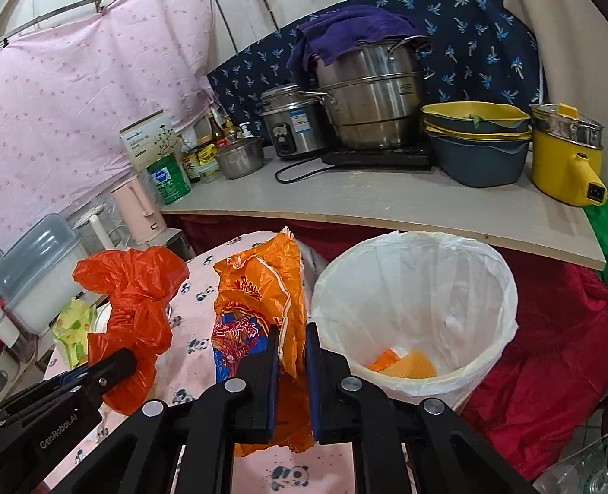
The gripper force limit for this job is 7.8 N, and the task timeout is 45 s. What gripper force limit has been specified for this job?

The specified gripper force limit is 7.8 N.

Taking depth into account, what's the distance between the spot at pixel (401, 277) and the red bag at (136, 296) (centimeters)? No need to be exact.

about 38cm

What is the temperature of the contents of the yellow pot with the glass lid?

The temperature of the pot's contents cannot be determined from the photo.

Order the counter at (377, 201) and the spot at pixel (342, 122) by distance to the camera: which is closest?

the counter at (377, 201)

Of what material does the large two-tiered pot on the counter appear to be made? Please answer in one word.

Metal

Compared with the white-lined trash bin at (416, 305), is the red bag at (136, 296) closer to the camera?

yes

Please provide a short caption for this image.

Robotic gripper handling waste in a kitchen

